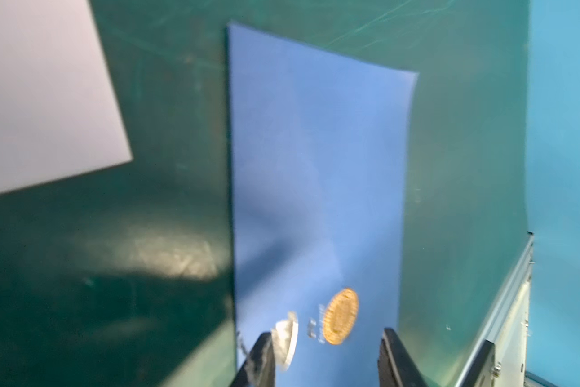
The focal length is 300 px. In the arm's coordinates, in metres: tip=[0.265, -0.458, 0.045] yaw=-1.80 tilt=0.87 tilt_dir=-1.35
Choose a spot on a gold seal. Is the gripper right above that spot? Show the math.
Gold seal: pixel (340, 313)
Going straight down, the gripper lands at: (270, 298)
Offset right in the picture ≈ 0.041 m
Offset up in the picture ≈ -0.024 m
Picture right, in the arm's axes = (cos(yaw), sin(yaw)) = (cos(-1.80), sin(-1.80)) = (-0.227, -0.974)
Picture up, in the arm's axes = (-sin(yaw), cos(yaw)) = (0.974, -0.227)
Move = offset right × picture right + offset up × picture up = 0.041 × (-0.227, -0.974) + (-0.024) × (0.974, -0.227) = (-0.033, -0.034) m
Goal = tip + move = (0.265, -0.458) + (-0.033, -0.034) = (0.232, -0.492) m
Length of the move = √((-0.033)² + (-0.034)²) = 0.047 m
Lined up (within 0.02 m)? 0.047 ≥ 0.02, so no
